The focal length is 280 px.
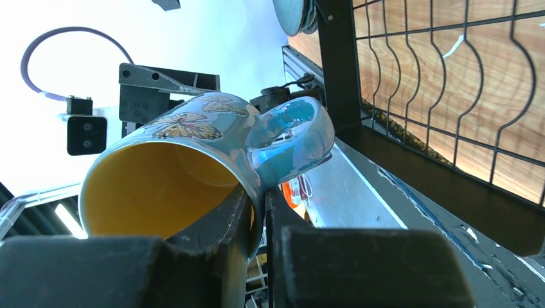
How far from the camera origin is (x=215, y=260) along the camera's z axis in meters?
0.062

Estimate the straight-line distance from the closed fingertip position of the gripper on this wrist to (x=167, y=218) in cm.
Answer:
5.9

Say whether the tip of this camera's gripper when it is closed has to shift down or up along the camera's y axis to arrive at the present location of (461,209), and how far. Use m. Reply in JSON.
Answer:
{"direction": "down", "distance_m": 0.025}

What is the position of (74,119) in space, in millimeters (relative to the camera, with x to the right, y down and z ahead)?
(-197, -34, 276)

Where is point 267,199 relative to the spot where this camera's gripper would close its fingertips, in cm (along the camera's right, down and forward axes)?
(0.5, 0.1, -3.7)

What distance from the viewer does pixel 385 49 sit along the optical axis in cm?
34.3

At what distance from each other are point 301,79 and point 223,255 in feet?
1.960

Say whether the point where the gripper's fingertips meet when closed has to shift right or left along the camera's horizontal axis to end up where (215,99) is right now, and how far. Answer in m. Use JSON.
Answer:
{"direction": "left", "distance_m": 0.025}

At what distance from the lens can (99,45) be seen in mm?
709

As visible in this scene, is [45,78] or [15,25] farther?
[45,78]

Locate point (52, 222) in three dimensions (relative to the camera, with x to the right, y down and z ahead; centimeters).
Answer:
(-210.2, 68.3, 263.8)

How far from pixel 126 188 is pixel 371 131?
32.6 centimetres

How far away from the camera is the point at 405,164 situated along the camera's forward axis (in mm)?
281

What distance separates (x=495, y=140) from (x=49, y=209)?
3409 millimetres

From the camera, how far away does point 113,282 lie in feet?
0.099

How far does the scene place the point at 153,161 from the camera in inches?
6.19

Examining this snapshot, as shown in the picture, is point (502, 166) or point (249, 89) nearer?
point (502, 166)

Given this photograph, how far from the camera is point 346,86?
1.281ft

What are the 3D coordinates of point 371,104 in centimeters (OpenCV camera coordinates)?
(15.4, -7.3, 41.7)

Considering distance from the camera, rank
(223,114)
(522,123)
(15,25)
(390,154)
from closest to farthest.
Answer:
(223,114), (522,123), (390,154), (15,25)

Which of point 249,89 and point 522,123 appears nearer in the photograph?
point 522,123

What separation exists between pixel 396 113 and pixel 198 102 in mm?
289

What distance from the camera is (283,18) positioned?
545 mm

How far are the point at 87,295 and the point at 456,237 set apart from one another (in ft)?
1.192

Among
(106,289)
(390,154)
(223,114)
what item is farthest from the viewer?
(390,154)

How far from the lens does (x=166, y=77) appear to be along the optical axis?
269 mm

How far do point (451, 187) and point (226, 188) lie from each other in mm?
189
